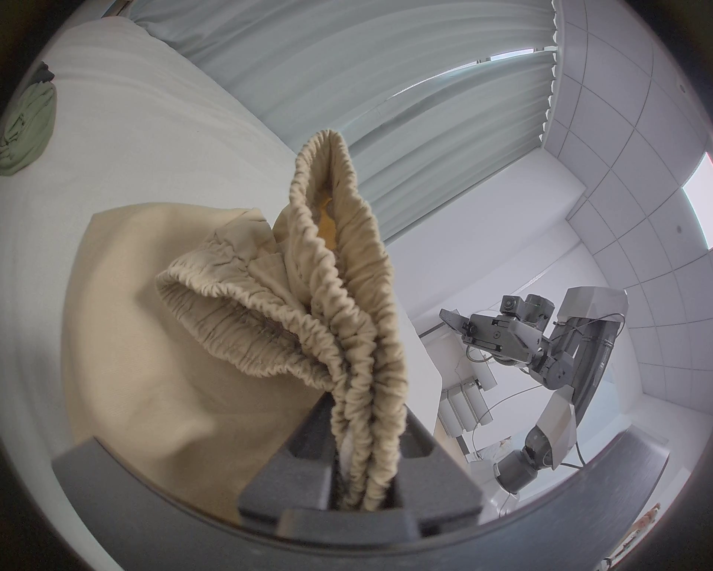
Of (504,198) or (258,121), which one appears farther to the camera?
(504,198)

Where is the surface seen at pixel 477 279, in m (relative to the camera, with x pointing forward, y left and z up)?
(2.158, -1.504, 0.077)

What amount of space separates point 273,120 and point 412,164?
1.09 m

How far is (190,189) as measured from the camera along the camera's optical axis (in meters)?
0.19

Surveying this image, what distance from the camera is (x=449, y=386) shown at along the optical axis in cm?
221.9

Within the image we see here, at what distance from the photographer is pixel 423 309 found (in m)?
2.23

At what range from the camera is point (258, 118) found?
71.5 cm

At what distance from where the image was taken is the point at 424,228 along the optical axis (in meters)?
2.03

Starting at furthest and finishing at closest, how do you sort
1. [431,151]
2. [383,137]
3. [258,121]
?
[431,151]
[383,137]
[258,121]

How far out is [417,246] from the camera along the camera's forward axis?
205.2 cm

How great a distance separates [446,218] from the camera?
194.9 cm

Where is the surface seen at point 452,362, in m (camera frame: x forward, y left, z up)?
(2.243, -1.246, -0.995)

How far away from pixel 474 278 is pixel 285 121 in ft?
7.44

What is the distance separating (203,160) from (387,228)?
73.85 inches

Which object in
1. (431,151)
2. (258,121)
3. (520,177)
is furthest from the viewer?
(520,177)

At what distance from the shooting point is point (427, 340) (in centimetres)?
237.7

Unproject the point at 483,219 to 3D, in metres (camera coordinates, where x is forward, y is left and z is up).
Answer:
(1.798, -1.376, 0.712)

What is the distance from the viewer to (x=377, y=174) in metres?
1.38

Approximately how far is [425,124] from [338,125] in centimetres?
61.5

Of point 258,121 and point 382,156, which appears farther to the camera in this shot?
point 382,156

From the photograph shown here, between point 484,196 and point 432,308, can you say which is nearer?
point 484,196

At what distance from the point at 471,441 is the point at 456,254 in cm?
246.7

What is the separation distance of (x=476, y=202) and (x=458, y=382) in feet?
7.25
